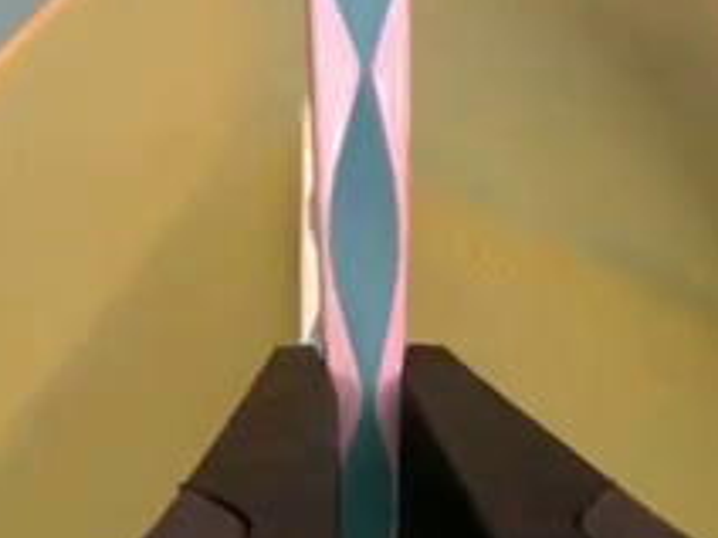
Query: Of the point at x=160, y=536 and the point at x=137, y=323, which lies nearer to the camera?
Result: The point at x=160, y=536.
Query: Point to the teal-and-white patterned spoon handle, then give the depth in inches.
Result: x=350, y=8, 4 inches
